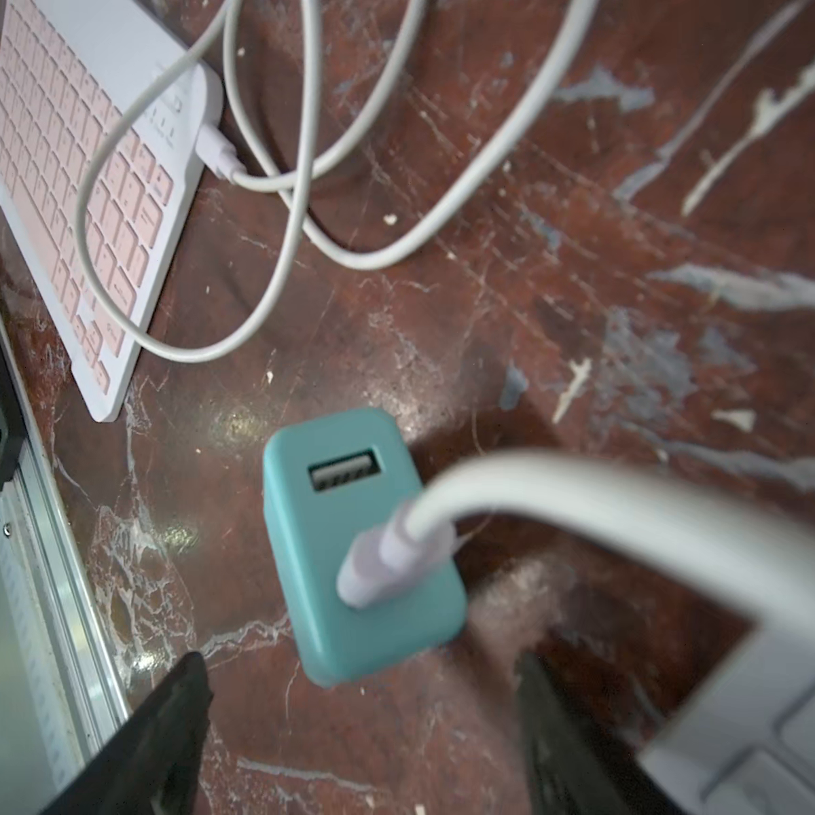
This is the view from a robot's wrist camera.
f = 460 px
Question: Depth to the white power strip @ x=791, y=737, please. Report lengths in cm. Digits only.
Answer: 6.9

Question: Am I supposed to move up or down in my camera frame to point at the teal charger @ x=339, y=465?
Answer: up

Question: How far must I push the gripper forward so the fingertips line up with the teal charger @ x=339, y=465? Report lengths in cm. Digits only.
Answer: 0.5

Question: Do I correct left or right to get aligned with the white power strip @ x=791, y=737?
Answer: right

